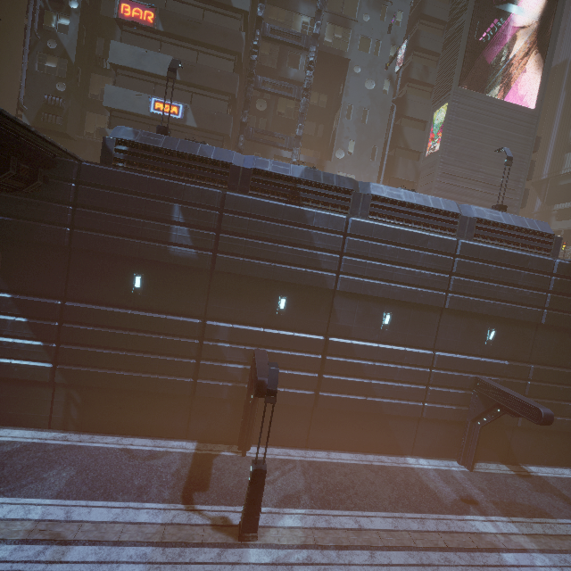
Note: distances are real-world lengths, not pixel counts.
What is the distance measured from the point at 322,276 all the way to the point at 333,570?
10.6 meters

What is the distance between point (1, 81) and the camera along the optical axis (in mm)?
30391

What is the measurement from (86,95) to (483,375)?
34.2m

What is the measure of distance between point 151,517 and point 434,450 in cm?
1423

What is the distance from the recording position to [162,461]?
1216 cm

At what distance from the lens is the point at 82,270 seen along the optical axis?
12508mm

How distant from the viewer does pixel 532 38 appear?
1134 inches

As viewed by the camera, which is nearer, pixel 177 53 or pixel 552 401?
pixel 552 401

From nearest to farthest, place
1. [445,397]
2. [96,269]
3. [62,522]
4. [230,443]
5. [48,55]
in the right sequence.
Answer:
[62,522], [96,269], [230,443], [445,397], [48,55]

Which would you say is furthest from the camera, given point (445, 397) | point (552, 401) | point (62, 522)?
point (552, 401)

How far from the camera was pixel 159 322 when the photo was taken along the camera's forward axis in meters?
12.9

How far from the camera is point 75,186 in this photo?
1207cm

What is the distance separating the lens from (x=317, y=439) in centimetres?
1477

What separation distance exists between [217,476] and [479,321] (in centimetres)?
1508

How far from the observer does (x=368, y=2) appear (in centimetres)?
2519

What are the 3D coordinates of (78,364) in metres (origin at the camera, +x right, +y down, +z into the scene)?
(-9.18, 3.50, 12.64)

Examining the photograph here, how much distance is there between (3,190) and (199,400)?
1168 centimetres

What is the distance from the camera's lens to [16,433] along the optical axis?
12.4 metres

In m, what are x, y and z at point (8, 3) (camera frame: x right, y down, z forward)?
(-28.79, -29.35, 29.67)

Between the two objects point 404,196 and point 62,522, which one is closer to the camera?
point 62,522

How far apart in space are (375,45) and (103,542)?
36552 mm

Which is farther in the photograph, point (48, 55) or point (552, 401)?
point (48, 55)

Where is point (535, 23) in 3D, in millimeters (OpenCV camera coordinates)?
(25941, -27143, 29594)
